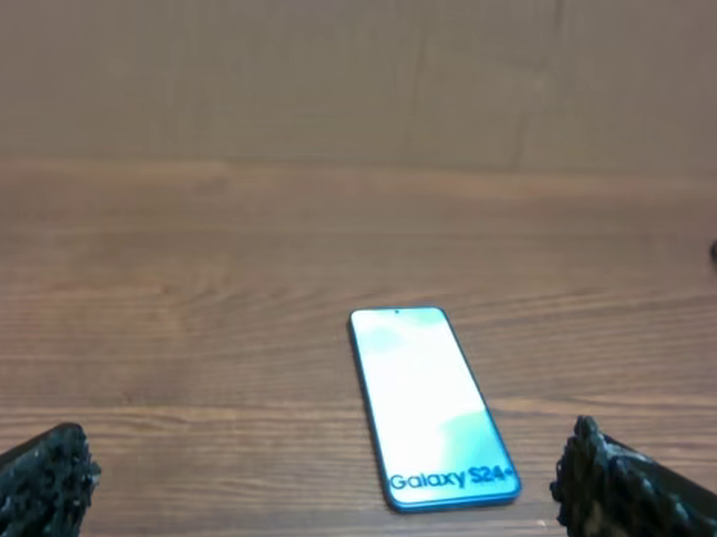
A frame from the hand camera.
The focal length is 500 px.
how far forward must the claw go to be level with the phone at (444,456)
Use millimetres. Leave out the unit. 137
Which way to the phone at (444,456) from the tool tip, left or right? right
Vertical misalignment, gripper frame, to the phone at (444,456): how much and which way? Use millimetres. Leave out the unit. Count up as positive. -143
